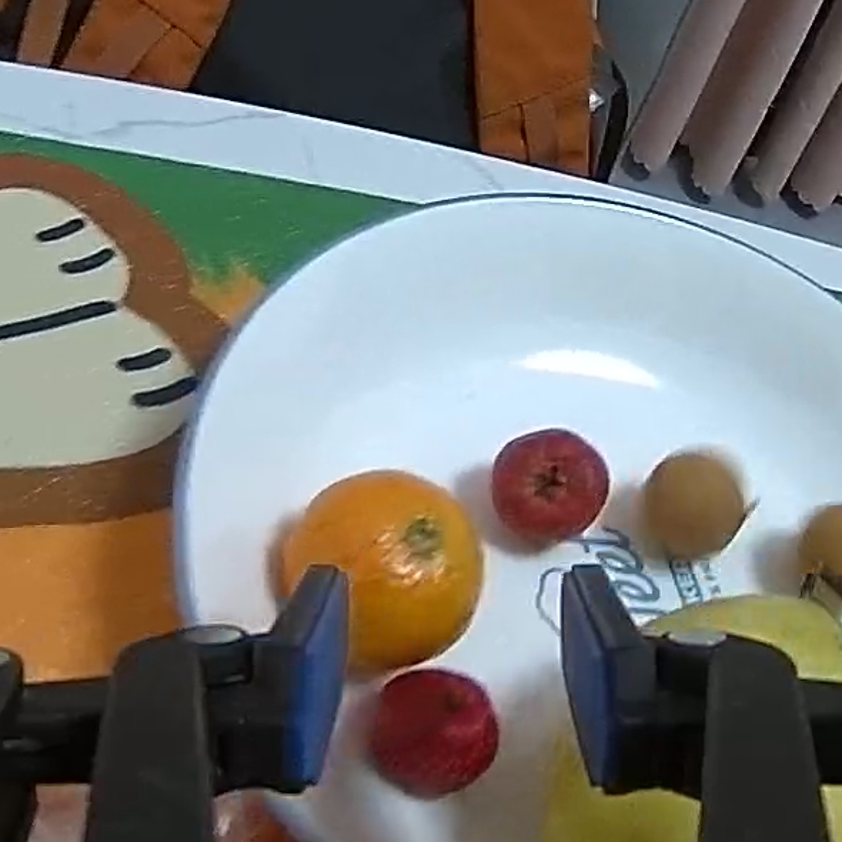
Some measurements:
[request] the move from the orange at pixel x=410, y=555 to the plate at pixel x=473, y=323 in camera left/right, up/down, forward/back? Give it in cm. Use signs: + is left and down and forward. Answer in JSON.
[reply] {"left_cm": -1.3, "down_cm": -4.4, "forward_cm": 6.9}
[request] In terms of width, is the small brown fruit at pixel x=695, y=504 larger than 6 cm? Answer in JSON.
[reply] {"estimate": false}
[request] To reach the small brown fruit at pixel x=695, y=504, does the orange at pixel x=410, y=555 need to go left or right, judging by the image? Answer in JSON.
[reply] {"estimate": "right"}
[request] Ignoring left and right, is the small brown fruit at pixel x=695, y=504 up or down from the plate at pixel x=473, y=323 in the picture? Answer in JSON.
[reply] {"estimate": "down"}
